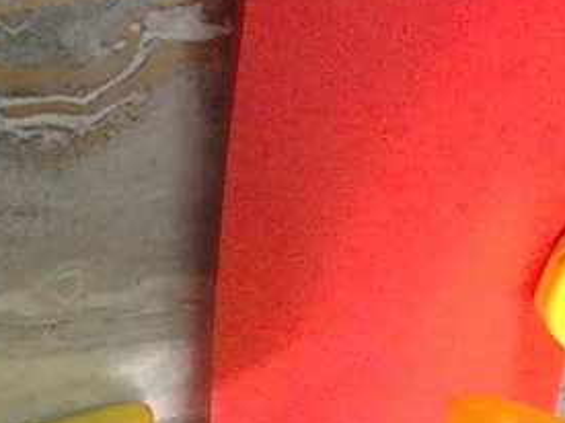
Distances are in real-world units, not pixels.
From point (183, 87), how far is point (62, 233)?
1.8 centimetres

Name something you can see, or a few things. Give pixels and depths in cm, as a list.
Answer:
- paper (477,15): 10.0 cm

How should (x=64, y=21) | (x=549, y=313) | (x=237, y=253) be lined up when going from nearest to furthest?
(x=64, y=21) < (x=237, y=253) < (x=549, y=313)

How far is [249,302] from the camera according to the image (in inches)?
3.73

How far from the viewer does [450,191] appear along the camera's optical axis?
4.47 inches

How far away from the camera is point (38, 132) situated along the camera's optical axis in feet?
0.228

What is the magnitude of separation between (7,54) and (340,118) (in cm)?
3.9

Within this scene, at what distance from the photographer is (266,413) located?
10.7 centimetres

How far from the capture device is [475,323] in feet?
0.442

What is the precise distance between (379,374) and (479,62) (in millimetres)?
48

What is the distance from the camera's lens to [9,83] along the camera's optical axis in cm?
6.6

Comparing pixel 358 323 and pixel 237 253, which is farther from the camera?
pixel 358 323

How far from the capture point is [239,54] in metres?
0.079

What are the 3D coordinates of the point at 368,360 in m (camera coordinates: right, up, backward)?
(0.012, -0.021, -0.117)

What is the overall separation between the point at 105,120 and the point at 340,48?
27mm

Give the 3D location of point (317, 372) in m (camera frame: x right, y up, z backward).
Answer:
(0.005, -0.021, -0.110)

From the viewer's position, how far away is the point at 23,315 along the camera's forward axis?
0.254 feet

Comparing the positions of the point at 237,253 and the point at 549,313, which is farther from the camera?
the point at 549,313
